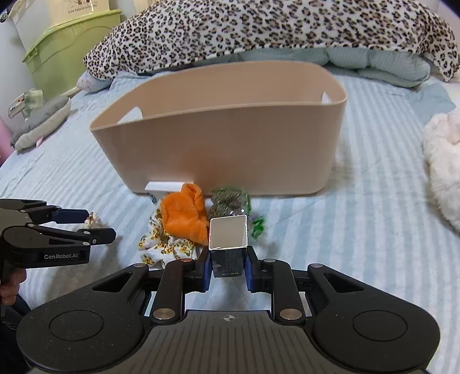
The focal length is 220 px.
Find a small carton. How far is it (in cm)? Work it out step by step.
Position in the image: (227, 231)
Edges: (227, 216), (229, 276)
Span in the image = √((229 - 227)² + (276 - 216)²) = 60 px
Real span ≈ 3.6 cm
Depth = focal length × real span / span in the image = 220 × 3.6 / 60 = 13.2 cm
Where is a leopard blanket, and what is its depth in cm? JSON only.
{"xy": [174, 33], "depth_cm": 57.7}
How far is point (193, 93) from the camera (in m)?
0.34
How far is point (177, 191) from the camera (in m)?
0.22
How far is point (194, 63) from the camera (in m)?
0.66
